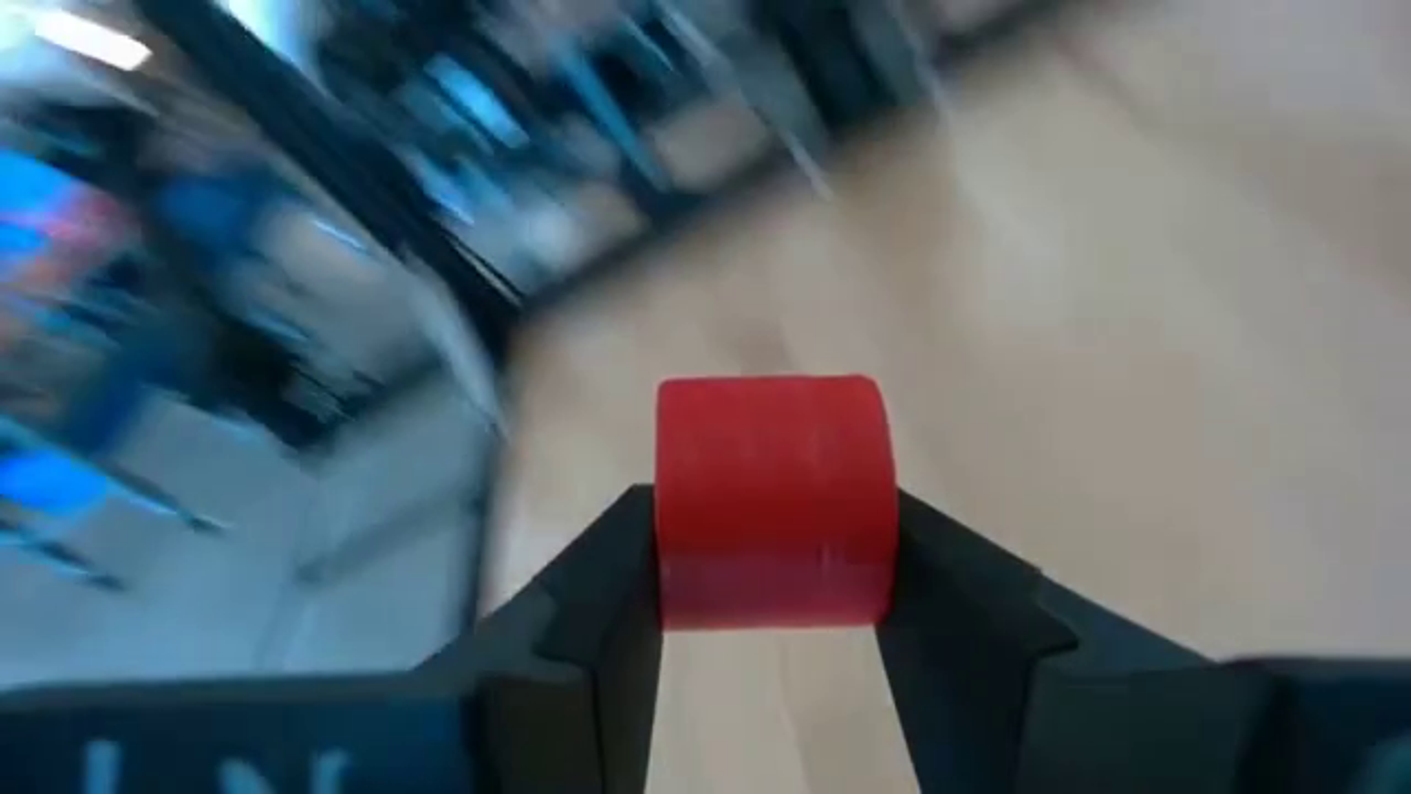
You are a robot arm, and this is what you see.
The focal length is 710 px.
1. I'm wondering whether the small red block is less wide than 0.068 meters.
yes
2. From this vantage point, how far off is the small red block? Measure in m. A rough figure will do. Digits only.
0.08
